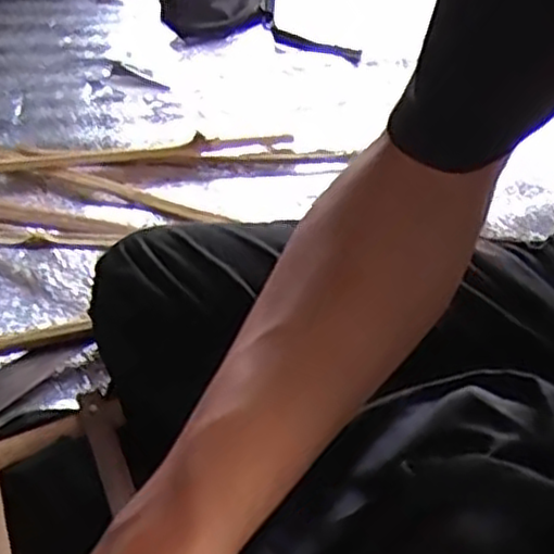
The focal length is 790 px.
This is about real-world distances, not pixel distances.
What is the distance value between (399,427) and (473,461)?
84 millimetres

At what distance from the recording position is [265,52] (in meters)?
1.19

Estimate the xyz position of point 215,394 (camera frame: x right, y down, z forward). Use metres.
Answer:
(-0.026, 0.050, 0.337)

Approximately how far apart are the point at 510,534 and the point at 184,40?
42.49 inches

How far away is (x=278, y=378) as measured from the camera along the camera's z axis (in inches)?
13.11

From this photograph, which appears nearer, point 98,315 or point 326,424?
point 326,424

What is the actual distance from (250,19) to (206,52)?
132 millimetres

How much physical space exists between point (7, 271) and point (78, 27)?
698mm

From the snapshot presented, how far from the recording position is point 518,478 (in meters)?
0.33

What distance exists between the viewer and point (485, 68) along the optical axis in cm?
38.6

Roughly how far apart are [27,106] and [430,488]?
0.87 meters

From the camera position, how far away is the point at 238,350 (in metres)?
0.36

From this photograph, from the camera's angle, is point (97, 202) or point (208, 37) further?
point (208, 37)

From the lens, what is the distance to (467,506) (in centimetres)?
33.2

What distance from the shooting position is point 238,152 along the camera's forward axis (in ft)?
3.12

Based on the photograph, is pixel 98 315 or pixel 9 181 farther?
pixel 9 181

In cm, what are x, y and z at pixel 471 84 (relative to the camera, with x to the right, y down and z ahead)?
(9.7, -9.6, 38.7)

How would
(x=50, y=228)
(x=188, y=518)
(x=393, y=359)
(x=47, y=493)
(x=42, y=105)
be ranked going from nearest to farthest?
1. (x=188, y=518)
2. (x=393, y=359)
3. (x=47, y=493)
4. (x=50, y=228)
5. (x=42, y=105)

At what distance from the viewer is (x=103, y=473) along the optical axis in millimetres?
514

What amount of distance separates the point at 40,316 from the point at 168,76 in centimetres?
53.5

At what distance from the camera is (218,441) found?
311 mm

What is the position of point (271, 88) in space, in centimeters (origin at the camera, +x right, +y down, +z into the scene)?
(-0.8, -26.7, 110.8)

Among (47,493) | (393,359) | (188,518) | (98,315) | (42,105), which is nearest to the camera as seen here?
(188,518)
